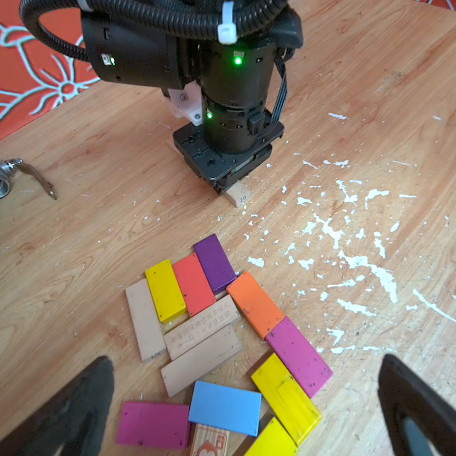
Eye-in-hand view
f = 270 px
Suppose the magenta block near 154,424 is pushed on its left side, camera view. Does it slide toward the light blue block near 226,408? Yes
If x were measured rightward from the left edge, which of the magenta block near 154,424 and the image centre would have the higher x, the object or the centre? The centre
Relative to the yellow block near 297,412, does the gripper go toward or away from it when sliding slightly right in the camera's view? Toward
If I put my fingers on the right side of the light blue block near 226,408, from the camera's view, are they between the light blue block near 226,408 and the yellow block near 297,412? Yes
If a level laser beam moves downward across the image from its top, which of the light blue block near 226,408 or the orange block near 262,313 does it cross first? The orange block
